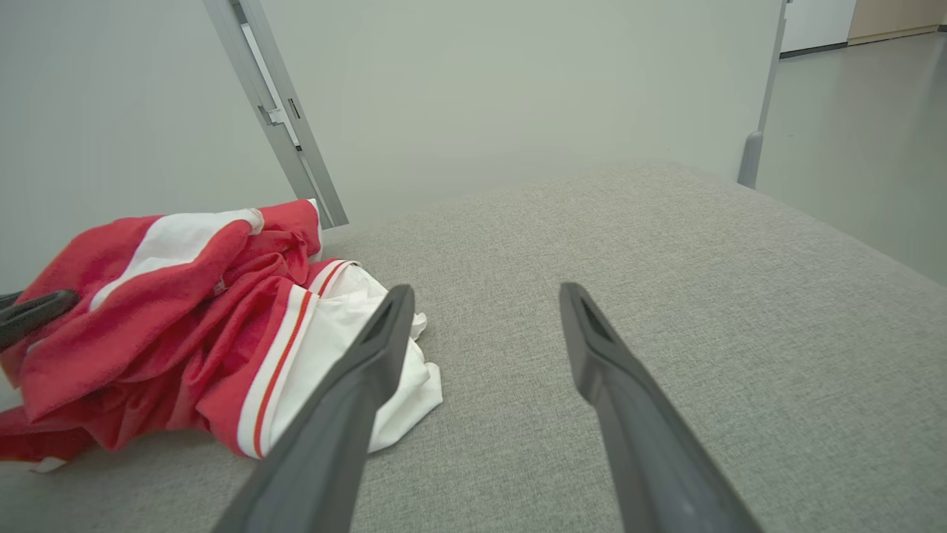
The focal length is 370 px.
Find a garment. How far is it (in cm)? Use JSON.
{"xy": [169, 356], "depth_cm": 18.9}
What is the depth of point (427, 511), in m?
0.174
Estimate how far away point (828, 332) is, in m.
0.208
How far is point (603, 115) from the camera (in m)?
0.740
